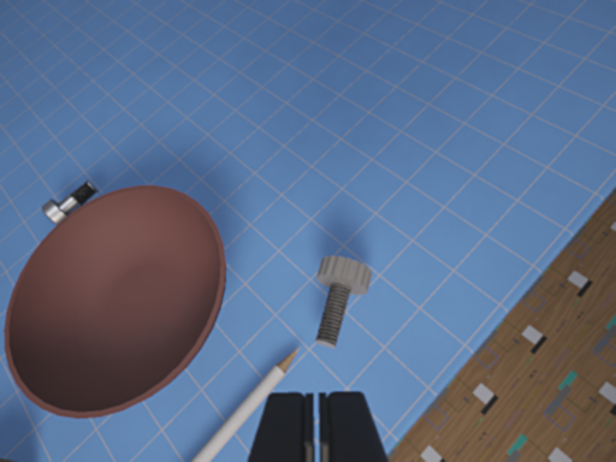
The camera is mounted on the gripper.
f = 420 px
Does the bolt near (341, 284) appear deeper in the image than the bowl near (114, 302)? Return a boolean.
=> false
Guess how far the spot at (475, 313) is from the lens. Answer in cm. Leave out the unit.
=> 22.0
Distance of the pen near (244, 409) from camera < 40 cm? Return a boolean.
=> true
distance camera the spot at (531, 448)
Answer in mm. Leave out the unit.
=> 835
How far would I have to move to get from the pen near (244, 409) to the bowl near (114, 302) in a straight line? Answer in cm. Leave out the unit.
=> 11.2
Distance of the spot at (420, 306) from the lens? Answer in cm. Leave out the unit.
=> 22.8
